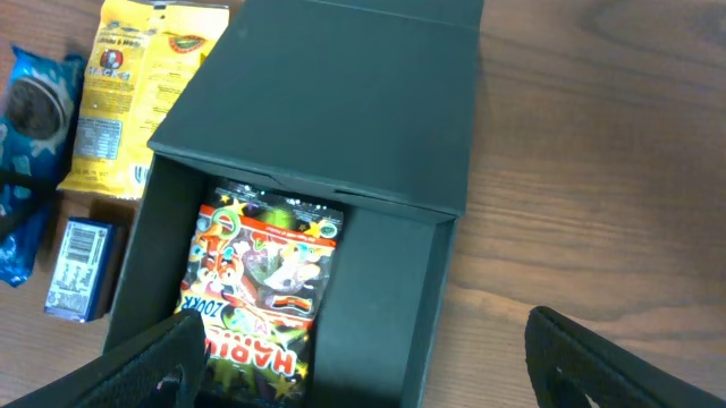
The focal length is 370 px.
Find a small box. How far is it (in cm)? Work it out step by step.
Pixel: (89, 254)
Edges: (72, 320), (97, 222)
Size in the image = √((97 − 72)² + (320 − 222)²) = 101 px
Real size ≈ 7.6 cm
Depth = focal length × real size ÷ size in the image = 370 × 7.6 ÷ 101 = 27.8 cm
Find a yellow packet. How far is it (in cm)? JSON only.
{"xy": [157, 37], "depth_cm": 29.5}
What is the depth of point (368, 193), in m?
0.215
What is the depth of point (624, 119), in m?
0.296
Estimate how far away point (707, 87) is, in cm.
29.5
